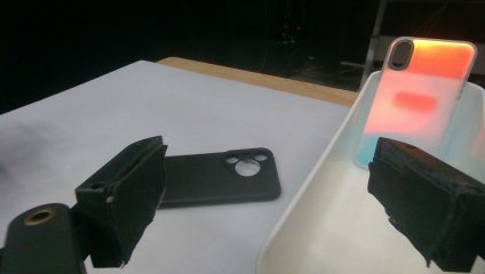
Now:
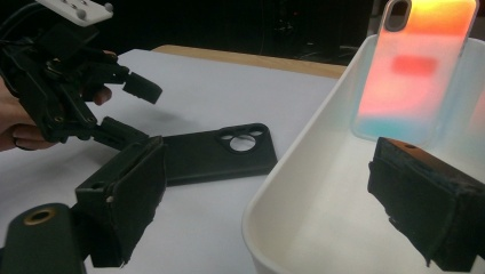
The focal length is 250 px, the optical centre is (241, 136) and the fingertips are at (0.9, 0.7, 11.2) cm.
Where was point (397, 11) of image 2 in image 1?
[400, 52]
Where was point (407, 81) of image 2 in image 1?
[408, 116]
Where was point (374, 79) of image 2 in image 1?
[377, 113]
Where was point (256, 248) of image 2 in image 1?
out of view
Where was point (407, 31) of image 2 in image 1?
[409, 71]
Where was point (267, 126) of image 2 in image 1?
[271, 151]
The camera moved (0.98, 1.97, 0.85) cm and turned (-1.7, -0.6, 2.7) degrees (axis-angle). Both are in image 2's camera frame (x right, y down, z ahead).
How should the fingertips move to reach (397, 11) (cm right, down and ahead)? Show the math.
Same point in image 1: (400, 52)
Lens distortion: small
With the camera's turn undone = (400, 52) rotated by (1.7, 0.6, -2.7) degrees = (401, 35)
Shift in y = 35 − 11 = 24 px
Pixels from centre = 35 − 136 = -101 px
Depth = (focal length × move down − pixels from centre × move ahead) ÷ shift = (250 × 1.97 − (-101) × 0.85) ÷ 24 = (492.5 − (-85.85)) ÷ 24 = 578.35 ÷ 24 = 24.1 cm
Right of the camera ≈ 15.2 cm
Down from the camera ≈ -12.2 cm
From the fingertips = (right, down, depth) − fingertips = (15.2, -12.2, 24.1) − (0.9, 0.7, 11.2) = (14.3, -12.9, 12.9) cm
Between the fingers? no
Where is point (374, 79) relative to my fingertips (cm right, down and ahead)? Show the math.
Same point in image 1: (377, 113)
Lens distortion: small
With the camera's turn undone = (377, 113) rotated by (1.7, 0.6, -2.7) degrees = (379, 99)
Shift in y = 99 − 79 = 20 px
Pixels from centre = 99 − 136 = -37 px
Depth = (focal length × move down − pixels from centre × move ahead) ÷ shift = (250 × 1.97 − (-37) × 0.85) ÷ 20 = (492.5 − (-31.45)) ÷ 20 = 523.95 ÷ 20 = 26.2 cm
Right of the camera = (x − centre x) × depth ÷ focal length = (374 − 241) × 26.2 ÷ 250 = 13.9 cm
Down from the camera = (y − centre y) × depth ÷ focal length = (79 − 136) × 26.2 ÷ 250 = -6.0 cm
From the fingertips = (right, down, depth) − fingertips = (13.9, -6.0, 26.2) − (0.9, 0.7, 11.2) = (13.0, -6.7, 15.0) cm
Between the fingers? no
